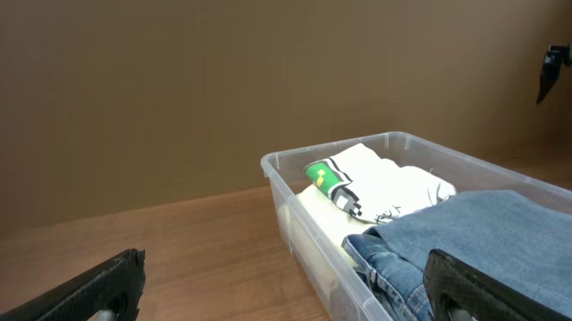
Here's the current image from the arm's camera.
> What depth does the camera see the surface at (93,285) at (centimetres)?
Somewhere near 7.1 cm.
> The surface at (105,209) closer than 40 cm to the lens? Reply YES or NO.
NO.
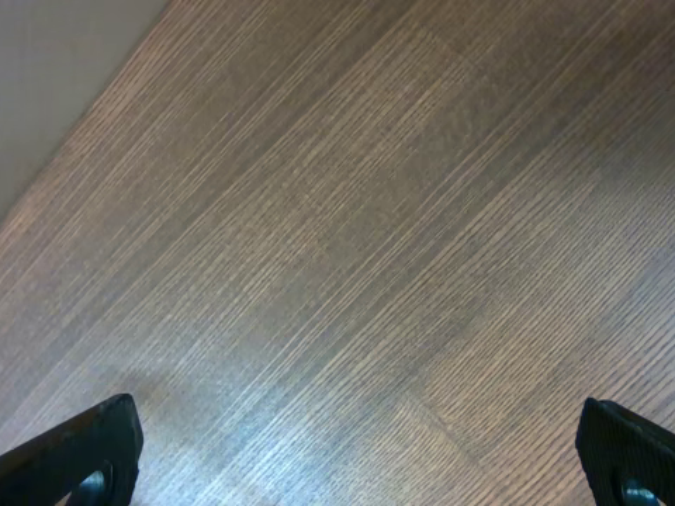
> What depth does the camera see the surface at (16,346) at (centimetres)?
Somewhere near 32.7 cm.
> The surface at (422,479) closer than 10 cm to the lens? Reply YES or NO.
NO.
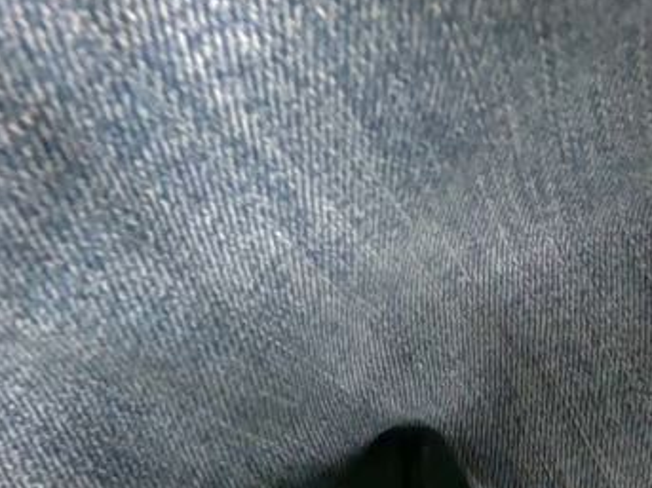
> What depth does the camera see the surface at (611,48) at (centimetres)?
Somewhere near 7.5 cm.
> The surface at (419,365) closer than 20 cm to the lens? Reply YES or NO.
YES.
